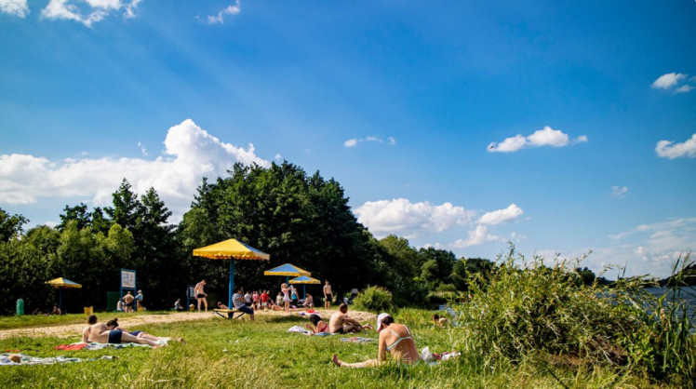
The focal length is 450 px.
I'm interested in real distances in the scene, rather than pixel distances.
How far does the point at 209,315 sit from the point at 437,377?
550 inches

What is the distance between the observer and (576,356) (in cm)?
634

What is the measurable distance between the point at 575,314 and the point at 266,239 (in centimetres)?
2934

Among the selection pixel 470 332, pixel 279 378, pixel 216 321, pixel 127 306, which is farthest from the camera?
pixel 127 306

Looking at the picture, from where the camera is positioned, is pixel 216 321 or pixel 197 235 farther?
pixel 197 235

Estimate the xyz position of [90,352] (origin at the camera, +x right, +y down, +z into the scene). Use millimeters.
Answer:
(-4310, 2642, 7539)

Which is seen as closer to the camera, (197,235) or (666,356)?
(666,356)

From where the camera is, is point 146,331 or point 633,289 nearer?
point 633,289

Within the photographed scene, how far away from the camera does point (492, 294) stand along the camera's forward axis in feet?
22.3

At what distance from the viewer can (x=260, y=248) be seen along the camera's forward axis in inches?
1347

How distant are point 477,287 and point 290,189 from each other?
30.4 meters

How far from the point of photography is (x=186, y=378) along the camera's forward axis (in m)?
4.54

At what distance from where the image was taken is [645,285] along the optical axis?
6.68 metres

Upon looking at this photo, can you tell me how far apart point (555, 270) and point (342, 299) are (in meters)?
31.1

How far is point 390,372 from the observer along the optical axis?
5.75 metres

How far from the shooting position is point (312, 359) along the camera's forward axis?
23.6ft

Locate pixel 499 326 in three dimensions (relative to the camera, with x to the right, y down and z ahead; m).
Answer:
(2.18, 1.89, 6.48)

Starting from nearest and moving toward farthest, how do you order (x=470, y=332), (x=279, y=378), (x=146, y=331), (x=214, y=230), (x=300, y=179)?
1. (x=279, y=378)
2. (x=470, y=332)
3. (x=146, y=331)
4. (x=214, y=230)
5. (x=300, y=179)

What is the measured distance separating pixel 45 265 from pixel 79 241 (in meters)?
4.36

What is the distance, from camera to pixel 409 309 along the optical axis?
2141cm

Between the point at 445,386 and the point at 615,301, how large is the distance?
346 centimetres

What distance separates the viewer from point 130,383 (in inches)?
168

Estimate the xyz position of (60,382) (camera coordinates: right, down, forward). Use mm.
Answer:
(-3129, 2054, 4906)
